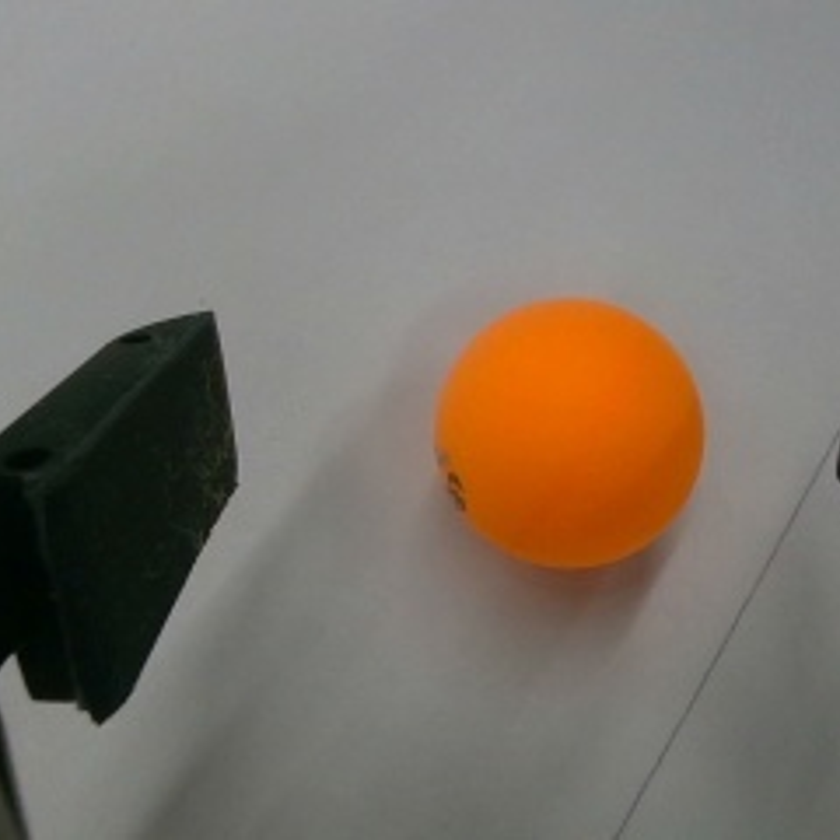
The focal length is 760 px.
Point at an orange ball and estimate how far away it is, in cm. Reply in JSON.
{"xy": [568, 442], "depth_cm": 9.7}
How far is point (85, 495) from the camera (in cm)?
6.9
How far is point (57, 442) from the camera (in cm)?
6.9
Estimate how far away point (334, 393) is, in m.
0.135
